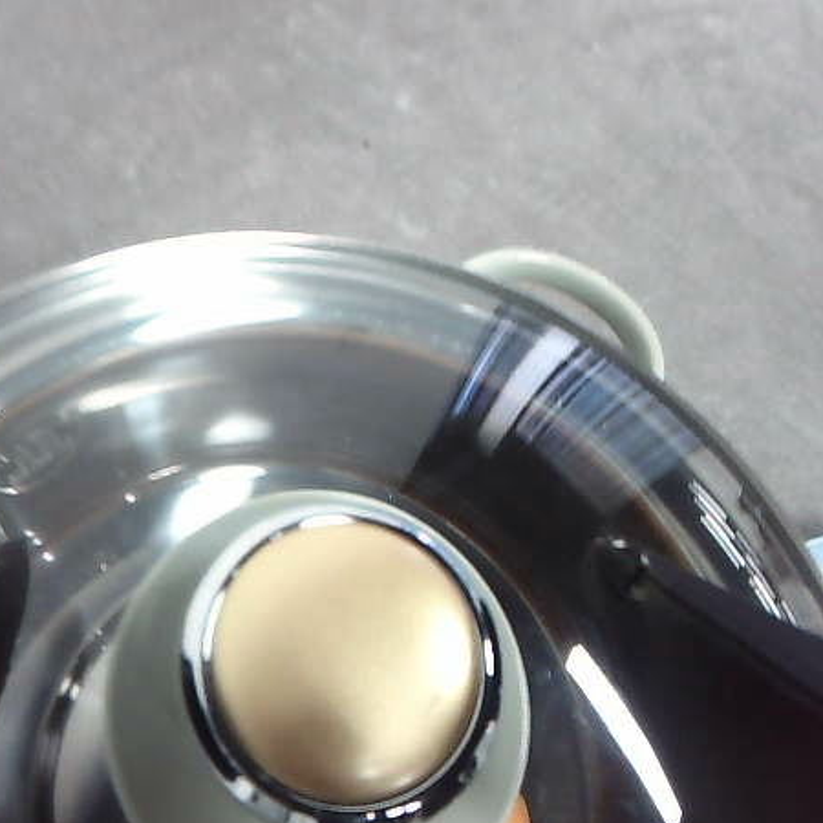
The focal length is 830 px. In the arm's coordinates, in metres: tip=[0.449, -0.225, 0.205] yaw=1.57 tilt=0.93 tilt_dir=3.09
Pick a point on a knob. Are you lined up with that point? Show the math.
Knob: pixel (344, 659)
Where the gripper would land, going straight down: (311, 562)
Gap right in the image ≈ 0.005 m
Gap up in the image ≈ -0.017 m
Image right, in the arm's axes = (cos(yaw), sin(yaw)) = (cos(1.57), sin(1.57)) = (0.001, 1.000)
Image up, in the arm's axes = (-sin(yaw), cos(yaw)) = (-1.000, 0.001)
Move = gap right × image right + gap up × image up = 0.005 × (0.001, 1.000) + (-0.017) × (-1.000, 0.001) = (0.017, 0.005) m
Goal = tip + move = (0.449, -0.225) + (0.017, 0.005) = (0.466, -0.220) m
Distance to move = √(0.017² + 0.005²) = 0.018 m
Lined up (within 0.02 m)? 0.018 < 0.02, so yes
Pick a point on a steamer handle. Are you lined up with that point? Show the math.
Steamer handle: pixel (573, 293)
Where the gripper would land, going straight down: (311, 562)
Gap right in the image ≈ 0.085 m
Gap up in the image ≈ 0.113 m
Image right, in the arm's axes = (cos(yaw), sin(yaw)) = (cos(1.57), sin(1.57)) = (0.001, 1.000)
Image up, in the arm's axes = (-sin(yaw), cos(yaw)) = (-1.000, 0.001)
Move = gap right × image right + gap up × image up = 0.085 × (0.001, 1.000) + 0.113 × (-1.000, 0.001) = (-0.113, 0.085) m
Goal = tip + move = (0.449, -0.225) + (-0.113, 0.085) = (0.336, -0.140) m
Distance to move = √((-0.113)² + 0.085²) = 0.141 m
Lined up (within 0.02 m)? 0.141 ≥ 0.02, so no
